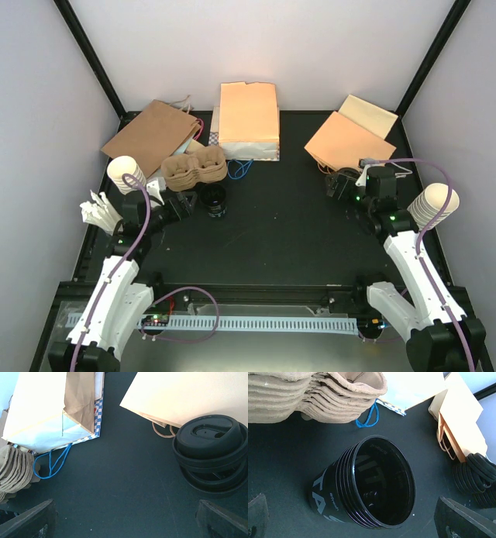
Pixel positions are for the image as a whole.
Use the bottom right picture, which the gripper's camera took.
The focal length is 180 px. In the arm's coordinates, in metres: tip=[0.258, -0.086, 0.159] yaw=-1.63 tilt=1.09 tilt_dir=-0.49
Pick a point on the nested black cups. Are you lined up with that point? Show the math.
Nested black cups: pixel (364, 484)
Where the gripper would land if lowered straight down: (267, 524)
Offset right in the image ≈ 0.098 m
Offset up in the image ≈ 0.051 m
Image right, in the arm's axes = (cos(yaw), sin(yaw)) = (cos(-1.63), sin(-1.63)) = (-0.059, -0.998)
Image up, in the arm's axes = (-sin(yaw), cos(yaw)) = (0.998, -0.059)
Move = offset right × image right + offset up × image up = 0.098 × (-0.059, -0.998) + 0.051 × (0.998, -0.059) = (0.045, -0.101) m
Goal = tip + move = (0.258, -0.086) + (0.045, -0.101) = (0.303, -0.187) m
Length of the move = √(0.045² + (-0.101)²) = 0.111 m
Lined up (within 0.02 m)? 0.111 ≥ 0.02, so no
